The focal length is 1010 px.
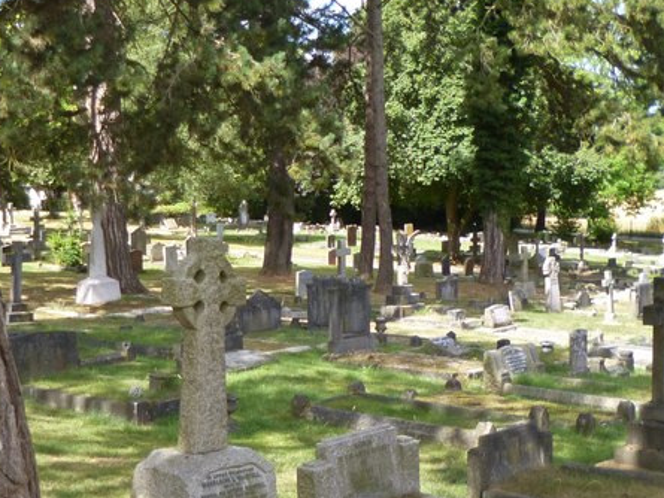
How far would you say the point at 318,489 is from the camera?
657 centimetres

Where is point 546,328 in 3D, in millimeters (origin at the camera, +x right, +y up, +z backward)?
(4058, -1512, -18978)

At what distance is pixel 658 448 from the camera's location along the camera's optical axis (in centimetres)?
880

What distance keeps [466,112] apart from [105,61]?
13429 mm

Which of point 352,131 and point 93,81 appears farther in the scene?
point 352,131

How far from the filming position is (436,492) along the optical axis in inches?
317

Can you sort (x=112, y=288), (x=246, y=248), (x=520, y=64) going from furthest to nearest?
(x=246, y=248) > (x=520, y=64) > (x=112, y=288)

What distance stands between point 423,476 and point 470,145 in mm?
21335

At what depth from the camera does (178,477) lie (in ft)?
19.3

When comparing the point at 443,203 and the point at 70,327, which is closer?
the point at 70,327

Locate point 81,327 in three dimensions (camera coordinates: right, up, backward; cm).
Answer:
(-427, -135, -1740)

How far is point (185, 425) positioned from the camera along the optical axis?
6301mm

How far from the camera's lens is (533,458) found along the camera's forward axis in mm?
8407

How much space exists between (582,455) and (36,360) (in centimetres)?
695

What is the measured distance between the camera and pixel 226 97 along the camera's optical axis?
63.1 ft

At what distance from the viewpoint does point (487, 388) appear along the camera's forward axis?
12.9m

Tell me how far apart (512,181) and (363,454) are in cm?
2029

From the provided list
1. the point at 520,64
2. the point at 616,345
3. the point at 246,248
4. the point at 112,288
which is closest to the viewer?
the point at 616,345

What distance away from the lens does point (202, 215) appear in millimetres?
50845

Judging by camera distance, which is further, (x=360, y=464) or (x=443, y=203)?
(x=443, y=203)

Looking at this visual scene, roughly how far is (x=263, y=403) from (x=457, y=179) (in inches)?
866

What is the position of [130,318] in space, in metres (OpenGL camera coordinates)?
(-3.65, -1.27, -18.49)

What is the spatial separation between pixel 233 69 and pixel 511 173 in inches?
410
